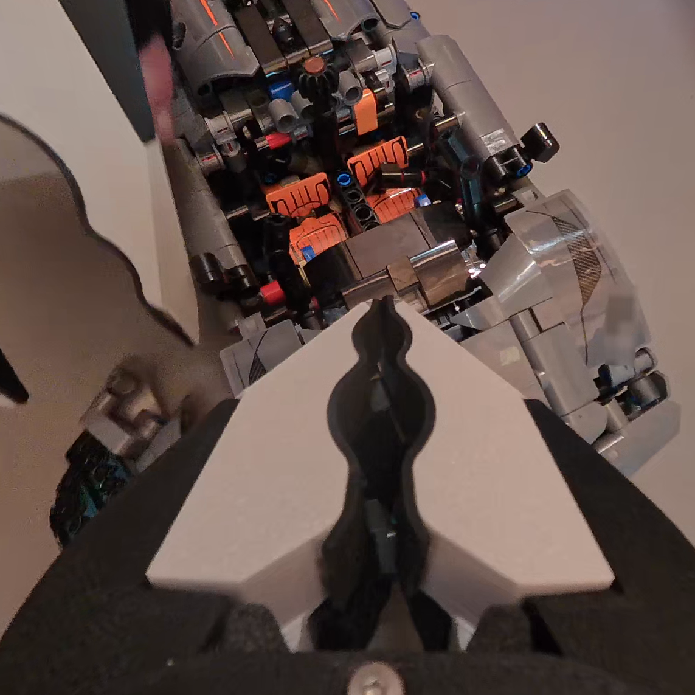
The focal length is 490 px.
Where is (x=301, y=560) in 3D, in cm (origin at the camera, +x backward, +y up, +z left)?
(-6.7, -2.9, 0.6)

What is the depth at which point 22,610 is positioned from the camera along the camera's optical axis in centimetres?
6.3

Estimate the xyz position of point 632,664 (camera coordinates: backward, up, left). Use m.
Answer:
(-0.053, -0.036, -0.032)

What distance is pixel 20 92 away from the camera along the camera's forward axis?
0.366ft

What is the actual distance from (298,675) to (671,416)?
0.138 metres

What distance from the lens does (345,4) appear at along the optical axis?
0.168 m

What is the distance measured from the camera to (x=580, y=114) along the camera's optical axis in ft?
0.746

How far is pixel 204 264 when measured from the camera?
164 mm

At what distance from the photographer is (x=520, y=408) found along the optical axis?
0.091 meters

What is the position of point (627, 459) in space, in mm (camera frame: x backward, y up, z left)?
(-139, -33, -83)

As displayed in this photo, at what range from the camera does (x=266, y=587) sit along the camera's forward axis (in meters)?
0.064

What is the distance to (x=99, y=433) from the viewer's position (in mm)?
179

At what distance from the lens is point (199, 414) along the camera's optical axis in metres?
0.197
